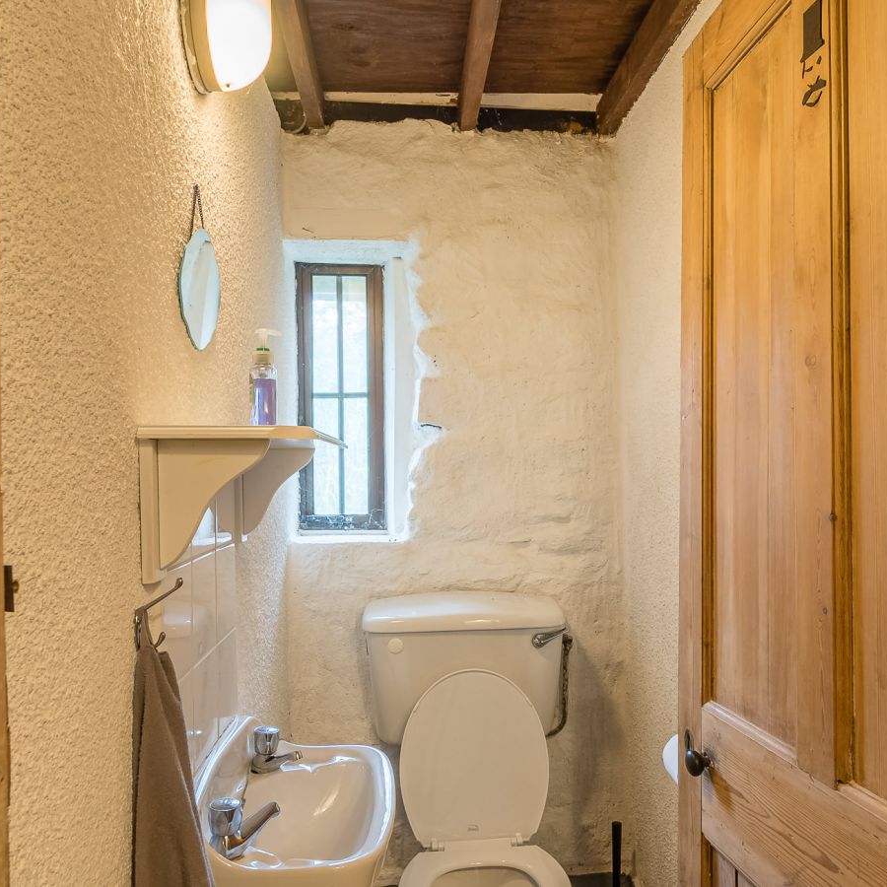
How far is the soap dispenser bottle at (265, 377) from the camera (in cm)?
141.0
